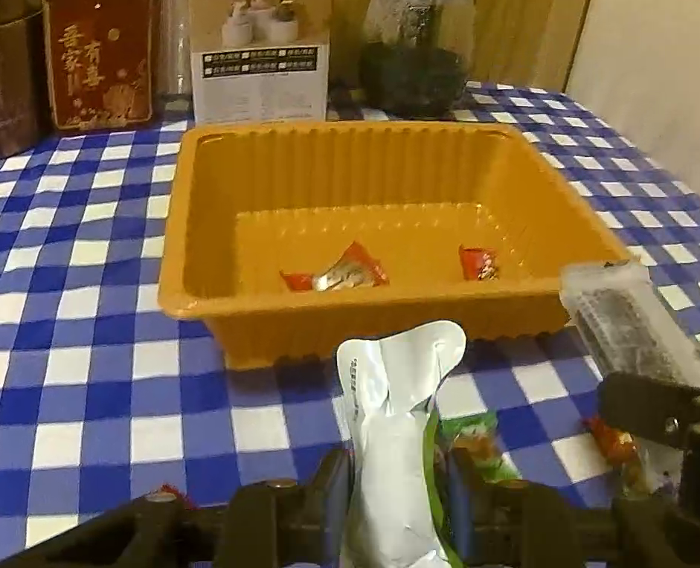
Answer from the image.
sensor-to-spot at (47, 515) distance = 22.0 centimeters
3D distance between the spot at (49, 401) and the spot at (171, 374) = 7.4 centimeters
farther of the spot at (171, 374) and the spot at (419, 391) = the spot at (171, 374)
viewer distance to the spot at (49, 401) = 27.2 centimeters
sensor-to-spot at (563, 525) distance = 7.9 centimeters
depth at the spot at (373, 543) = 12.3 centimeters
